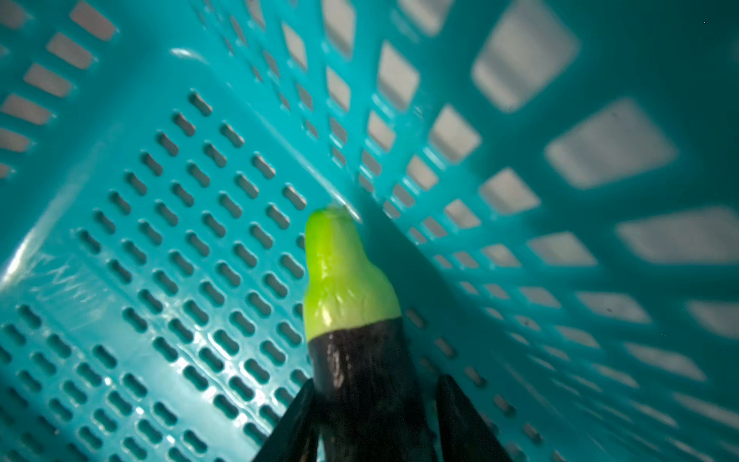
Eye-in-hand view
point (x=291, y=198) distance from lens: 0.10 m
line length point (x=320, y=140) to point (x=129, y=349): 0.11 m
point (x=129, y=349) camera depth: 0.10 m
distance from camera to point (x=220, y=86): 0.10 m
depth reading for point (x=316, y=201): 0.10 m
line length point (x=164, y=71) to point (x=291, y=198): 0.06 m
